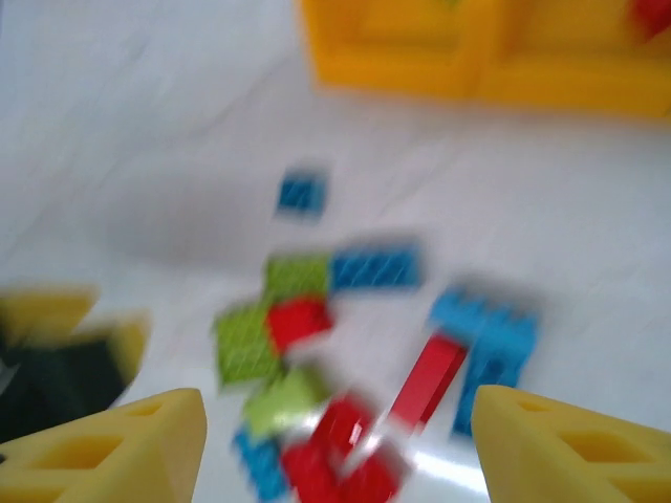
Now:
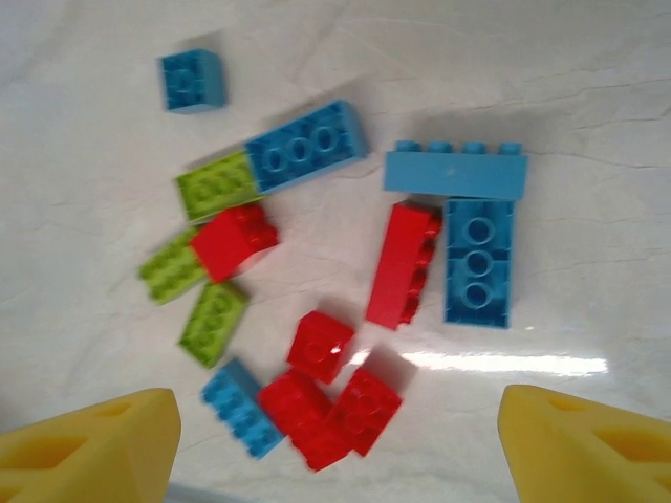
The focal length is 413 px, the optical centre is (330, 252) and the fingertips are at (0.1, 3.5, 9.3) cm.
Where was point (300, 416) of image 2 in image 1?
[312, 480]
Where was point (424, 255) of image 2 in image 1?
[446, 376]
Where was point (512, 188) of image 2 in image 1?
[525, 345]
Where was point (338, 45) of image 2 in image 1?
[418, 201]
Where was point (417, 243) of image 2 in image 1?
[445, 367]
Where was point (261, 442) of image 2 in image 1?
[271, 493]
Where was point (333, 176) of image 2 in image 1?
[390, 293]
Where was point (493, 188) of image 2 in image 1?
[511, 341]
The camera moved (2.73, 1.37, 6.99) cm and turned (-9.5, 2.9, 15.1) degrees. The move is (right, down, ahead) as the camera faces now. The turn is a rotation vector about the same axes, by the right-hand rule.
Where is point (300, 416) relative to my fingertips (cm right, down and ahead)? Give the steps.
Match in image 1: (312, 480)
Lens distortion: small
Corrected for the turn = (312, 480) rotated by (9.5, -2.9, -15.1) degrees = (340, 398)
Parallax in x = 340 − 300 = 40 px
Pixels from centre = 340 − 330 = 10 px
Depth = (focal length × move right − pixels from centre × move ahead) / parallax = (413 × 2.73 − 10 × 6.99) / 40 = (1127.49 − 69.9) / 40 = 1057.59 / 40 = 26.4 cm
Right of the camera = (x − centre x) × depth / focal length = (300 − 330) × 26.4 / 413 = -1.9 cm
Down from the camera = (y − centre y) × depth / focal length = (416 − 252) × 26.4 / 413 = 10.5 cm
From the fingertips = (right, down, depth) − fingertips = (-1.9, 10.5, 26.4) − (0.1, 3.5, 9.3) = (-2.0, 7.0, 17.1) cm
Between the fingers? no
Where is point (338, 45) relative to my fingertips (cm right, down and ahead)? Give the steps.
Match in image 1: (418, 201)
Lens distortion: small
Corrected for the turn = (418, 201) rotated by (9.5, -2.9, -15.1) degrees = (374, 111)
Parallax in y = 111 − 45 = 66 px
Pixels from centre = 111 − 252 = -141 px
Depth = (focal length × move down − pixels from centre × move ahead) / parallax = (413 × 1.37 − (-141) × 6.99) / 66 = (565.81 − (-985.59)) / 66 = 1551.4 / 66 = 23.5 cm
Right of the camera = (x − centre x) × depth / focal length = (338 − 330) × 23.5 / 413 = 0.5 cm
Down from the camera = (y − centre y) × depth / focal length = (45 − 252) × 23.5 / 413 = -11.8 cm
From the fingertips = (right, down, depth) − fingertips = (0.5, -11.8, 23.5) − (0.1, 3.5, 9.3) = (0.4, -15.3, 14.2) cm
Between the fingers? no
